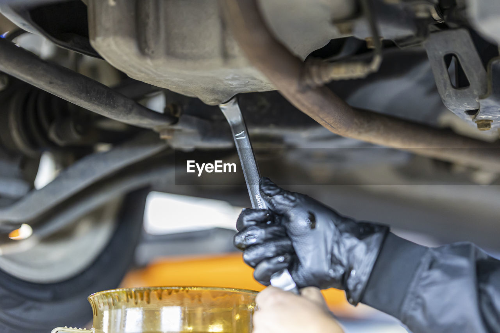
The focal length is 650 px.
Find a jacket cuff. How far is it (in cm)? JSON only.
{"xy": [393, 274], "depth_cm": 67.5}
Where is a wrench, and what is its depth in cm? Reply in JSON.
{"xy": [252, 176], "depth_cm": 72.2}
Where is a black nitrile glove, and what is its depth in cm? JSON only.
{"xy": [308, 242], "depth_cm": 69.6}
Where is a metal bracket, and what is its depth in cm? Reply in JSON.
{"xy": [468, 65], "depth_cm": 63.7}
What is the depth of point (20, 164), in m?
0.982
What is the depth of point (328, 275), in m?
0.692
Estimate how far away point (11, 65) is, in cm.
66.6
